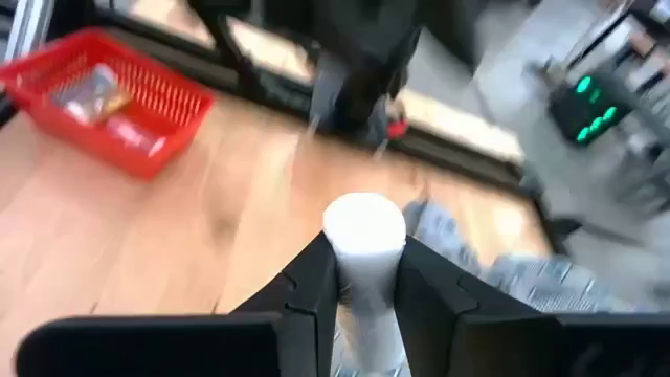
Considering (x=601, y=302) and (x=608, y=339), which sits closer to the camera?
(x=608, y=339)

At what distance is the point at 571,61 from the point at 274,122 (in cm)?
455.5

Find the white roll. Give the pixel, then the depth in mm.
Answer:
(364, 226), 91 mm

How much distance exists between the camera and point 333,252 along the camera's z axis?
0.286 ft

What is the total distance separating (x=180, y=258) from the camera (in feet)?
1.017

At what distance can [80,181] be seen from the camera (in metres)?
0.316

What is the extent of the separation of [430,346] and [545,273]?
8.44 inches

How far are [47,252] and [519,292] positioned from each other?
0.362 meters

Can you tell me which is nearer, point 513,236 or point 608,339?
point 608,339

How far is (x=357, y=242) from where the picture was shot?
87mm

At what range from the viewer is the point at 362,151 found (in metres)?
0.504

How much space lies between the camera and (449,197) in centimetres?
52.0

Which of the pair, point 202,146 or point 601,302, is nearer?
point 601,302

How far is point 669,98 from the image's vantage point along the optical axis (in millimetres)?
2873

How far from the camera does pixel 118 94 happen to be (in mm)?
372

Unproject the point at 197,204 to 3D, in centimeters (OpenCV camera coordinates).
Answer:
(-14.0, 1.9, 34.8)

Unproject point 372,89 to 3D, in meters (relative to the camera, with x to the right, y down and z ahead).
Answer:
(0.052, -0.132, 0.461)

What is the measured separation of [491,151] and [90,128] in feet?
1.975
